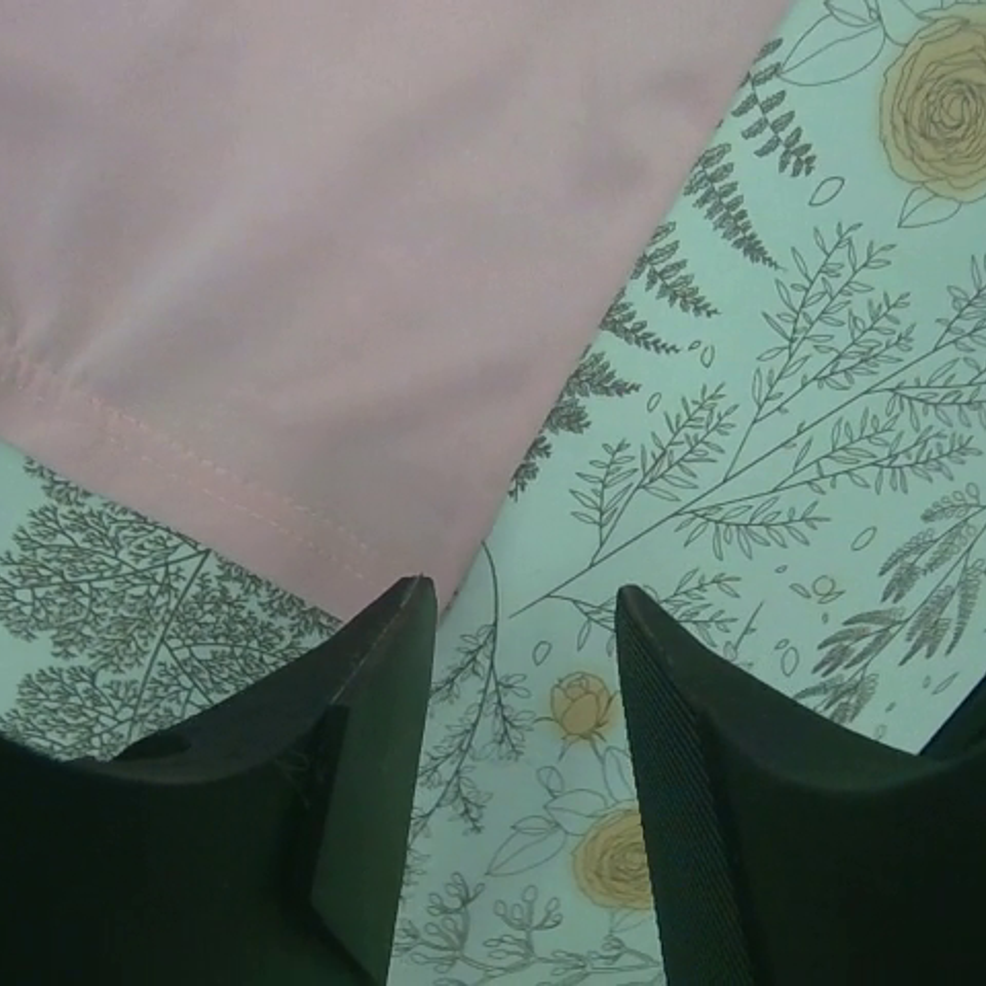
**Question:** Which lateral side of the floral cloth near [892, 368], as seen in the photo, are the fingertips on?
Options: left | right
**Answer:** left

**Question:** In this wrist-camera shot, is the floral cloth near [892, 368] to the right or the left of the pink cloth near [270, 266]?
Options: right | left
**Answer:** right

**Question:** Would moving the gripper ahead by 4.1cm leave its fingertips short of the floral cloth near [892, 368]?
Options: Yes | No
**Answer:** Yes

